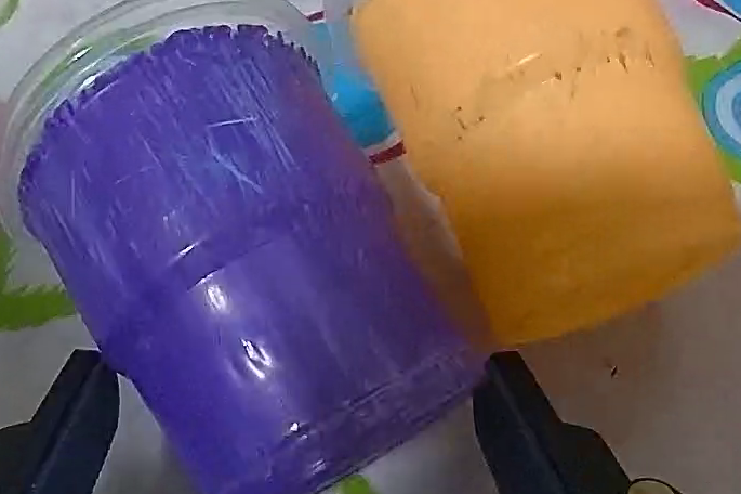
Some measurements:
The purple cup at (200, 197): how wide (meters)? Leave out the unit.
0.053
